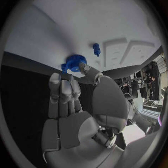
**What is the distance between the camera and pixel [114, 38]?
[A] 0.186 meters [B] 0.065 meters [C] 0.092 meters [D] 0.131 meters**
B

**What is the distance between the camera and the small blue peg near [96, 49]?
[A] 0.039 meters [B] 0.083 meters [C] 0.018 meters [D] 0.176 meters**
B

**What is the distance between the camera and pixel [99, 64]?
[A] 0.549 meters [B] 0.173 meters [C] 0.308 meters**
B

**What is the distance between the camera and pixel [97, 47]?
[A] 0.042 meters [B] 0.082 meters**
B

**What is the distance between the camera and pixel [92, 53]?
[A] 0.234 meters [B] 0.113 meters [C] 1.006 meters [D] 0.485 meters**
B

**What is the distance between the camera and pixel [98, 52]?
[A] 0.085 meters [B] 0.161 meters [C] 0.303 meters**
A

